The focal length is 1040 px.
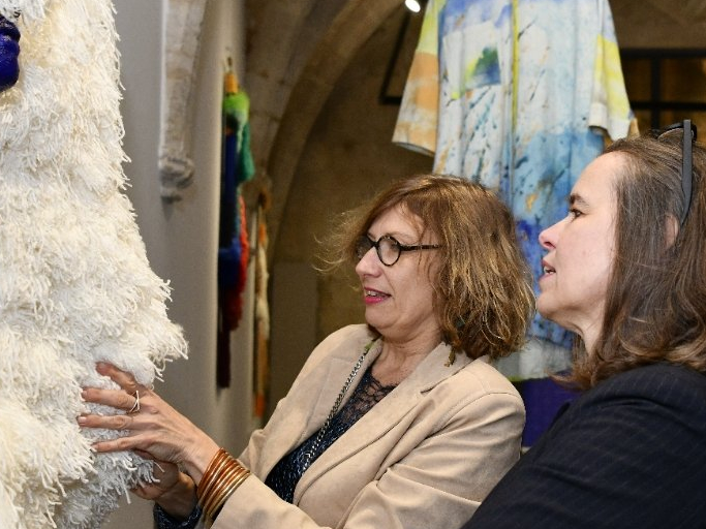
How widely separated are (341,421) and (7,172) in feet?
2.85

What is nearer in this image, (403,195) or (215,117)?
(403,195)

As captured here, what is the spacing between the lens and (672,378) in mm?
1090

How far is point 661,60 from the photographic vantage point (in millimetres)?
9010

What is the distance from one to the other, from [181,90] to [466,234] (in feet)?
4.51

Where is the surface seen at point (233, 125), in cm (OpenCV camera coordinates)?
(-49, -58, 449)

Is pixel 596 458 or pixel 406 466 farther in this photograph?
pixel 406 466

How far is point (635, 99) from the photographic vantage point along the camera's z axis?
9376mm

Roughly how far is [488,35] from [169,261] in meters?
1.19

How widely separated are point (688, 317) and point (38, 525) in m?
0.74

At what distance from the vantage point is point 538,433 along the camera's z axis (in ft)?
9.70

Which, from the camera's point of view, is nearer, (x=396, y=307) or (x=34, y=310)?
(x=34, y=310)

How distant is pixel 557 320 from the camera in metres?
1.36

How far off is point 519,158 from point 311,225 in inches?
354

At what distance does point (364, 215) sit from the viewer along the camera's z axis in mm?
1837

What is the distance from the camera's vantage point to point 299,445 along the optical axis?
1.77 metres

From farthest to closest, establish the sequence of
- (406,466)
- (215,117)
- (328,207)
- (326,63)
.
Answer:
(328,207) > (326,63) > (215,117) > (406,466)

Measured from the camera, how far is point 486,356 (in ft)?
5.49

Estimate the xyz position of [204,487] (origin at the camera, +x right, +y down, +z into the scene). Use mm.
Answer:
(-190, 289, 1370)

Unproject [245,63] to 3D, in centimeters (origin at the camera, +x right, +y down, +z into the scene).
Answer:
(-64, -123, 655)

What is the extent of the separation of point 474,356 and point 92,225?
747 mm

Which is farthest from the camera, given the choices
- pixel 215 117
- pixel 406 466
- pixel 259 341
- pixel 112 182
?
pixel 259 341

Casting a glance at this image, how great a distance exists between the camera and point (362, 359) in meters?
1.83
